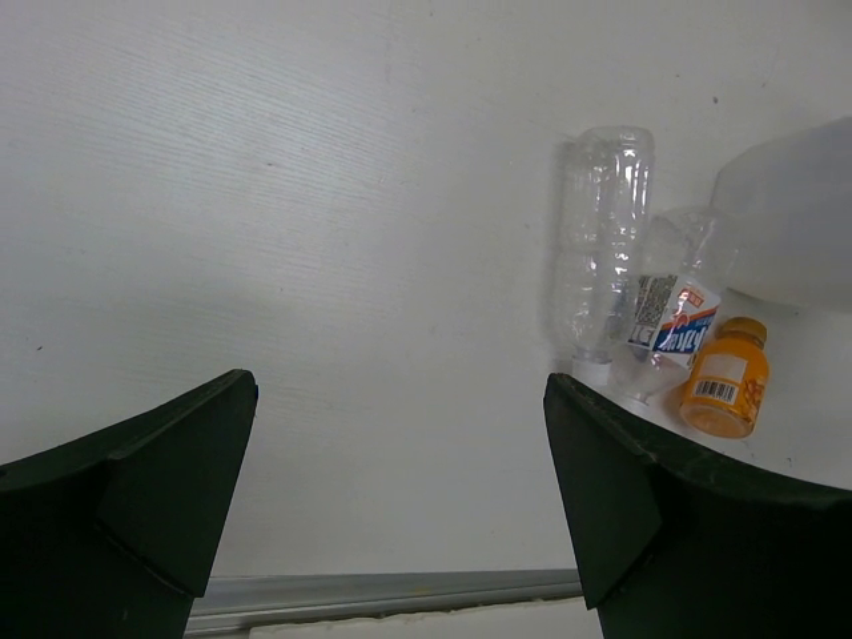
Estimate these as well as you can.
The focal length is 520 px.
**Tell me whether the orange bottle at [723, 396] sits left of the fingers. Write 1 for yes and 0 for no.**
0

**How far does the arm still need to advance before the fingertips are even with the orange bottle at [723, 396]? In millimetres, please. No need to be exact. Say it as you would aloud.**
one hundred seventy-four millimetres

